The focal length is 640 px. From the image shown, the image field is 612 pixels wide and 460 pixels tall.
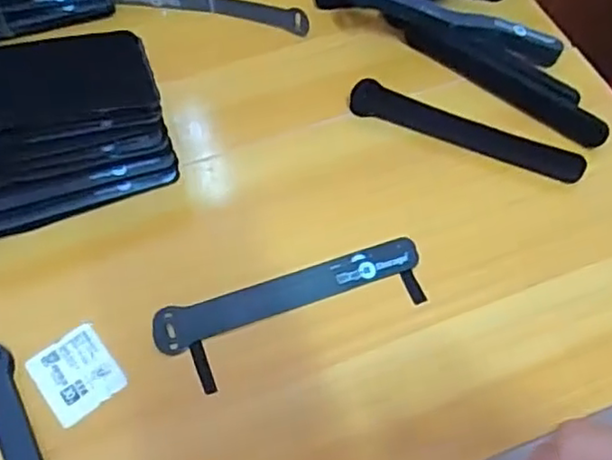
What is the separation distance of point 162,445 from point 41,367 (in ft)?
0.341

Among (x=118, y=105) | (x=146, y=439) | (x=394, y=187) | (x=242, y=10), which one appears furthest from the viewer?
(x=242, y=10)

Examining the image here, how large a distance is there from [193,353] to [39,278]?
5.38 inches

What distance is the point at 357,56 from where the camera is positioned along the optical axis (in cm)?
59.0

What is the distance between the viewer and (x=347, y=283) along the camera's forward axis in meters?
0.473

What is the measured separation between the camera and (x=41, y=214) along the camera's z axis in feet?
1.652

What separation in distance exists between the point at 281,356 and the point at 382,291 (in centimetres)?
8.8

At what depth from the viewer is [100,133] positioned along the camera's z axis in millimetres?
490

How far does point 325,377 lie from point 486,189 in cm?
21.5

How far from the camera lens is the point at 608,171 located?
0.514 meters

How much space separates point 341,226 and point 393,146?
8.5 cm

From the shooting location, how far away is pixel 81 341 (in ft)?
1.499

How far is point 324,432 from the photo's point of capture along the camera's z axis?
0.424 meters

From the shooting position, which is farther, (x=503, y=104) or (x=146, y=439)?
(x=503, y=104)

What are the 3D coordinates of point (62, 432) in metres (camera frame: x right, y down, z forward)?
(-0.160, 0.133, 0.425)

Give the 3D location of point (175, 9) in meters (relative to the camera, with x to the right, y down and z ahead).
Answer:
(-0.129, -0.217, 0.634)

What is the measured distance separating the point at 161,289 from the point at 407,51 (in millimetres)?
306

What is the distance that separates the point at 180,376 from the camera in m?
0.443

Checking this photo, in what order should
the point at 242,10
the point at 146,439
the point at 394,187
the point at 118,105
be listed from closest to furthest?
the point at 146,439, the point at 118,105, the point at 394,187, the point at 242,10

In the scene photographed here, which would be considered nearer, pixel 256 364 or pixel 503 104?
pixel 256 364

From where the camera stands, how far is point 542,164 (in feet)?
1.719

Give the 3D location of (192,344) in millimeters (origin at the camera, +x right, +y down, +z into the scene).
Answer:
(-80, 81, 455)

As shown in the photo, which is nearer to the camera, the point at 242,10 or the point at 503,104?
the point at 503,104
